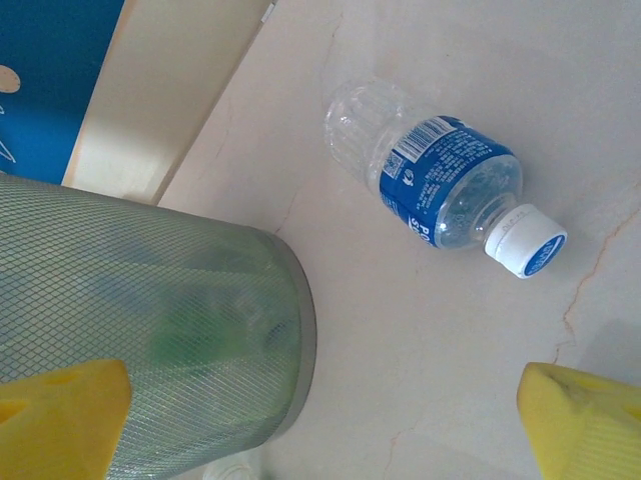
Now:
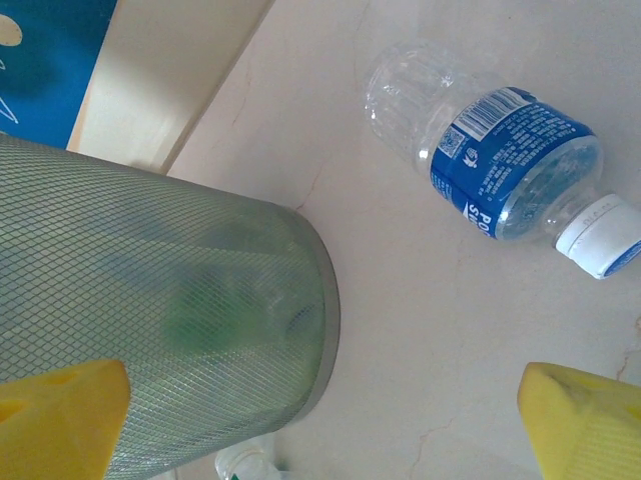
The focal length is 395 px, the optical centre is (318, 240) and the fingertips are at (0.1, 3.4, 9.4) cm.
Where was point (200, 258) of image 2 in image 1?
[184, 279]
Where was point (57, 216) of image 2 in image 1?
[48, 242]
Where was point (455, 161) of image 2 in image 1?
[396, 181]
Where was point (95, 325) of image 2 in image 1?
[87, 342]
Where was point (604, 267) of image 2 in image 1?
[522, 266]
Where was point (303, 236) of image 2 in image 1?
[280, 256]
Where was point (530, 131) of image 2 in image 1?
[454, 153]
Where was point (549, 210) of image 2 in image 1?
[476, 220]
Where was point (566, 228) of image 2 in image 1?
[490, 234]
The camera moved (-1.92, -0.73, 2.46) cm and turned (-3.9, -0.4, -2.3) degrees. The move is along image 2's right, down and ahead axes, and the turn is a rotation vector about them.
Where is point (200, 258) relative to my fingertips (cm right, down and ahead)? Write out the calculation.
Match in image 1: (184, 279)
Lens distortion: small, but there's too little parallax to triangulate reliably
Depth: about 24.6 cm
Right of the camera = (x - centre x) * depth / focal length = (200 - 318) * 24.6 / 395 = -7.3 cm
Down from the camera = (y - centre y) * depth / focal length = (258 - 240) * 24.6 / 395 = 1.1 cm
Offset = (right, down, depth) - fingertips = (-7.3, 1.1, 24.6) - (0.1, 3.4, 9.4) = (-7.4, -2.3, 15.2) cm
Would closing now pinch that exact spot? no
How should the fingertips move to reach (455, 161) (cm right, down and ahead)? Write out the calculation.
Match in image 1: (396, 181)
Lens distortion: small
Without the rotation = (396, 181) rotated by (3.9, 0.4, 2.3) degrees = (403, 156)
Shift in x = 403 - 455 = -52 px
Pixels from centre = 403 - 318 = 85 px
Depth = (focal length * move right - pixels from centre * move ahead) / shift = (395 * (-1.92) - 85 * 2.46) / (-52) = (-758.4 - 209.1) / (-52) = -967.5 / (-52) = 18.6 cm
Right of the camera = (x - centre x) * depth / focal length = (455 - 318) * 18.6 / 395 = 6.5 cm
Down from the camera = (y - centre y) * depth / focal length = (161 - 240) * 18.6 / 395 = -3.7 cm
Offset = (right, down, depth) - fingertips = (6.5, -3.7, 18.6) - (0.1, 3.4, 9.4) = (6.4, -7.1, 9.2) cm
Would closing now pinch that exact spot? no
